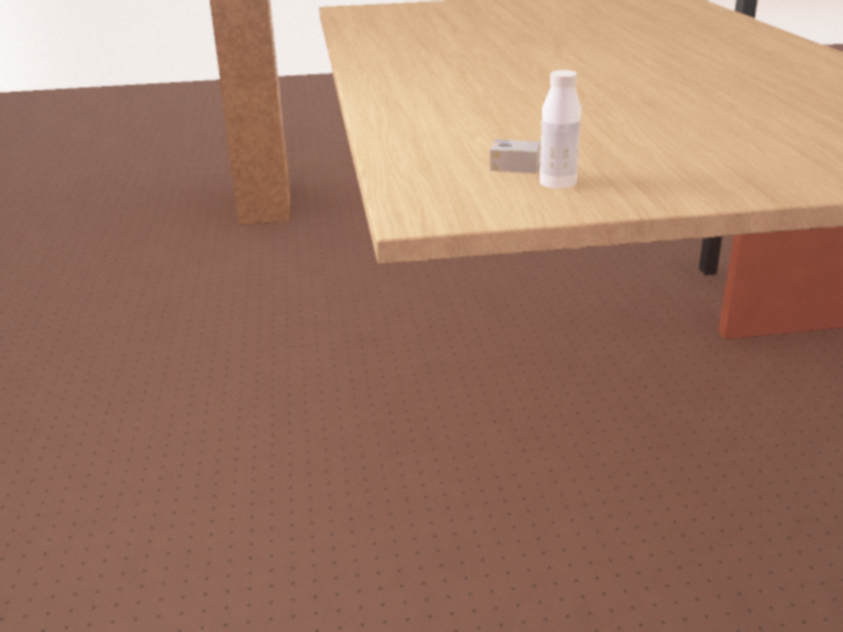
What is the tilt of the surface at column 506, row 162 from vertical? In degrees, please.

0

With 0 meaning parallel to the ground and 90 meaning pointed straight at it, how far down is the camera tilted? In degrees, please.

29

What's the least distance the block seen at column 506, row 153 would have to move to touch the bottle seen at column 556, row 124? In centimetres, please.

2

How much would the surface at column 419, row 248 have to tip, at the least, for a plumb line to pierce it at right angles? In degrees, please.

90

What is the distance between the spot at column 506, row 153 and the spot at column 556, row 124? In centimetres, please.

10

